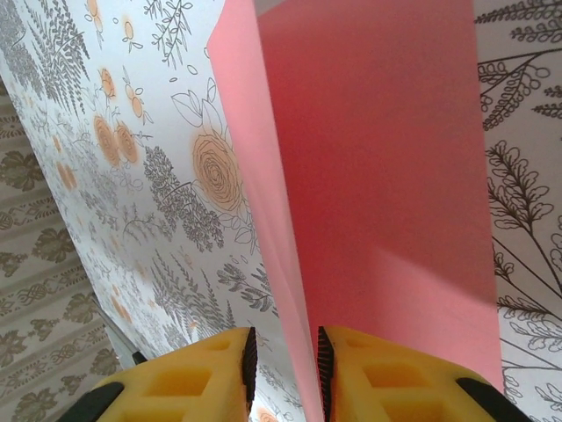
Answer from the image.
1. Estimate the camera's range to the point at (x=243, y=114). Answer in cm. Number only.
13.4
2. What distance is the point at (x=219, y=47) from the camera at, in cm? Number only.
13.0
3. which of the point at (x=164, y=385) and the point at (x=314, y=47) does the camera see from farther away
point at (x=314, y=47)
4. Which sits closer to the camera, the point at (x=192, y=138) or the point at (x=398, y=36), in this frame?
point at (x=398, y=36)
